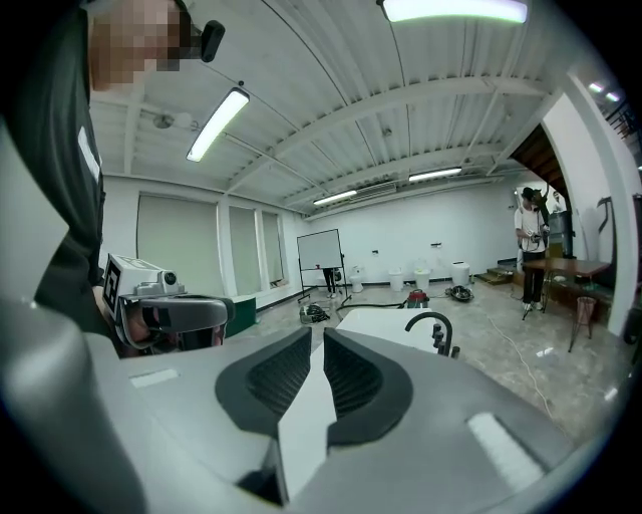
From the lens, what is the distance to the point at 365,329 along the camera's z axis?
4.412 ft

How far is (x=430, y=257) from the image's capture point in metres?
3.825

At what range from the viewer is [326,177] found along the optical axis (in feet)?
11.175

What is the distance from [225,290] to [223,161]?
2.589 m

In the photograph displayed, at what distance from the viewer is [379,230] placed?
4.557 metres

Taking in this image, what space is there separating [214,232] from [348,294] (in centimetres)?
376.8

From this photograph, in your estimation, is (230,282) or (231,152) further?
(230,282)

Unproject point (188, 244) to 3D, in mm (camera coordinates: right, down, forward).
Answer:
(-2588, -192, 2452)

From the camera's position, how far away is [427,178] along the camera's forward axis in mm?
3462

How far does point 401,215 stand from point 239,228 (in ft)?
14.928

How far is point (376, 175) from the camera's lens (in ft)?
9.943

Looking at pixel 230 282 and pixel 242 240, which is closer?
pixel 230 282

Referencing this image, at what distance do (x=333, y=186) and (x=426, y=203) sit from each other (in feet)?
9.253

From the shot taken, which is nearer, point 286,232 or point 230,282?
point 230,282

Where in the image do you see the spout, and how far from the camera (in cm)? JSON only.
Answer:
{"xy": [445, 321], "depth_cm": 48.9}

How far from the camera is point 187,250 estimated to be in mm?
2426

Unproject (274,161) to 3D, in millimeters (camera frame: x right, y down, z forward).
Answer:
(-719, -1500, 2172)

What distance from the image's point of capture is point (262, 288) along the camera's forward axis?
3854mm
